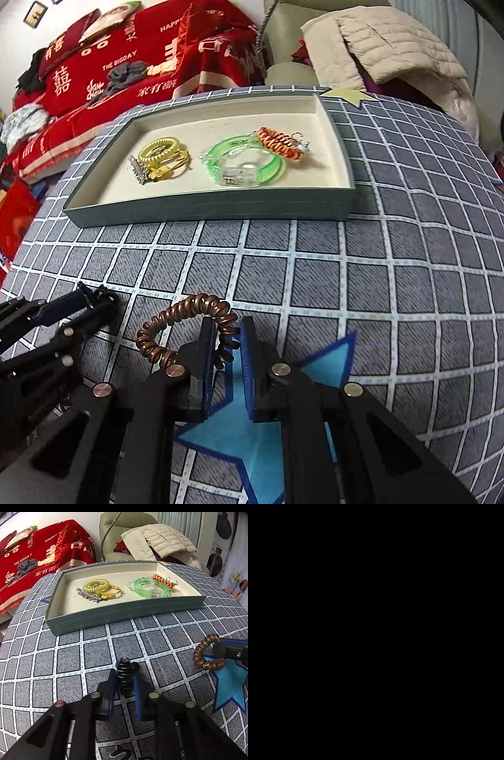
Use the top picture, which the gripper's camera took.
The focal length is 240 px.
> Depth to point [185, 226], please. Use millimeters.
~204 millimeters
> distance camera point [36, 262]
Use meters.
~0.214 meters
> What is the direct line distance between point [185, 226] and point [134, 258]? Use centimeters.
~5.4 centimeters
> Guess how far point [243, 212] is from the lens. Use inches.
~7.6 inches
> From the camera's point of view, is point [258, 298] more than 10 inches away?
no
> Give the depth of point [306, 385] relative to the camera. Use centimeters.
~6.5 centimeters
